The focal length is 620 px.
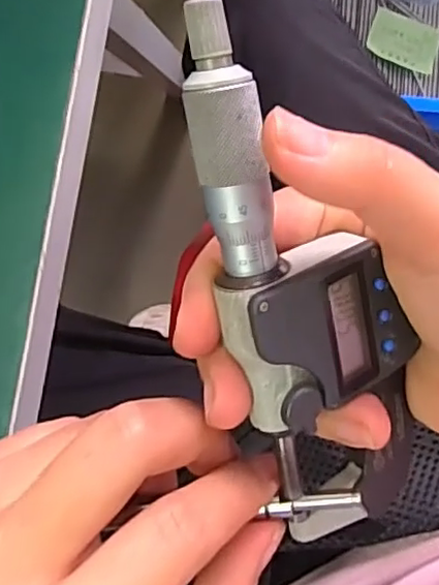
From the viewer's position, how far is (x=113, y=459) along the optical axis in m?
0.16

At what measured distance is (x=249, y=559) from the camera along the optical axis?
190 millimetres

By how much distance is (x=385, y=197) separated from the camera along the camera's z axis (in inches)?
5.43

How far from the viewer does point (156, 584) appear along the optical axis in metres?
0.16

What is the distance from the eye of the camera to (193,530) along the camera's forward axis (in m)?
0.16

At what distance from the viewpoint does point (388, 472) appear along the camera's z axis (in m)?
0.21

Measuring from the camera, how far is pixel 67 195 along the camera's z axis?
234 millimetres

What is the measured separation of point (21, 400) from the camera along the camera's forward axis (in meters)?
0.24

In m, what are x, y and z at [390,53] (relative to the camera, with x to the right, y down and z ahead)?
(0.220, -0.309, 0.731)

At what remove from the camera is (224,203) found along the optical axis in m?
0.15

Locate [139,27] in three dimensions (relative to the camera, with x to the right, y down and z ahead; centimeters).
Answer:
(-8.0, -26.7, 59.6)

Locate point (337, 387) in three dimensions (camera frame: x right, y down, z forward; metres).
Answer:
(0.033, 0.024, 0.174)
